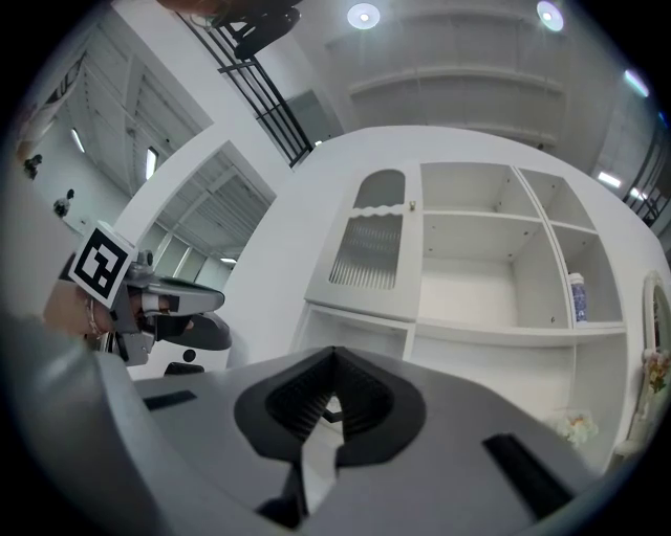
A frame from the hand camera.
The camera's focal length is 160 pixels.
Operator: i need the depth for pixel x=356, y=160
[mm]
Robot: 1279 millimetres
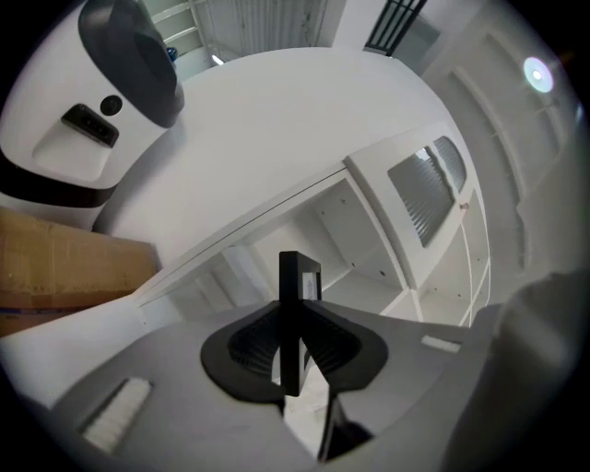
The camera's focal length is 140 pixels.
Operator: i need the depth for pixel x=347, y=146
[mm]
Robot: 492 millimetres
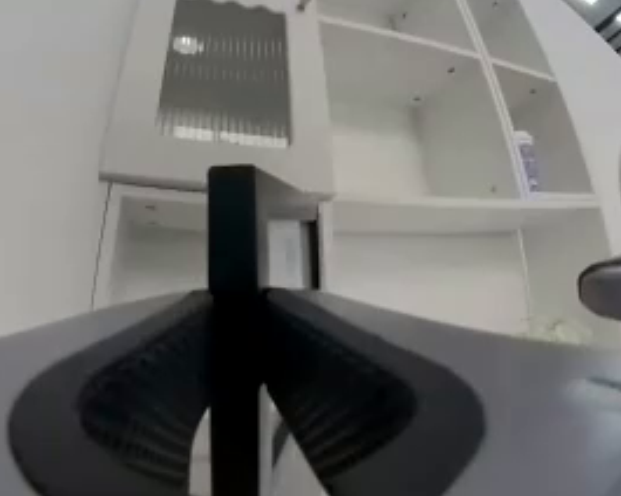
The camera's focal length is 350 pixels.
Operator: i need the depth for pixel x=193, y=249
[mm]
Robot: 628 millimetres
